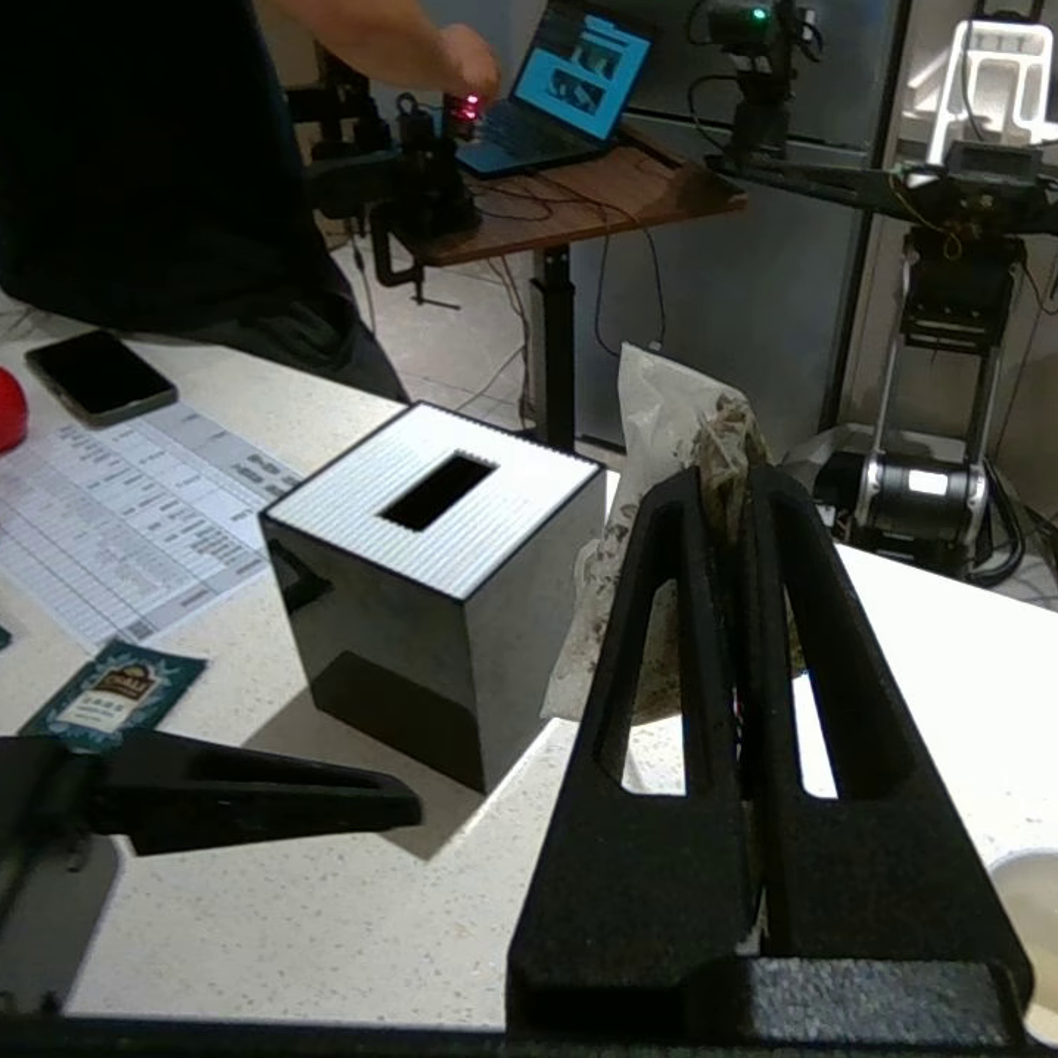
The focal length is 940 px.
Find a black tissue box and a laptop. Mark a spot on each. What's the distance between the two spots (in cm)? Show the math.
Black tissue box: at (431, 587), depth ≈ 44.9 cm
Laptop: at (581, 64), depth ≈ 156.1 cm
Offset in the image plane ≈ 82.8 cm
Depth offset = 156.1 - 44.9 = 111.2 cm
Straight-line distance = √(offset in the image plane² + depth offset²) = √(82.8² + 111.2²) = 138.6 cm
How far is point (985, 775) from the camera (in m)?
0.547
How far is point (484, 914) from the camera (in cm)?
48.7
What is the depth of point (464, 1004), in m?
0.451
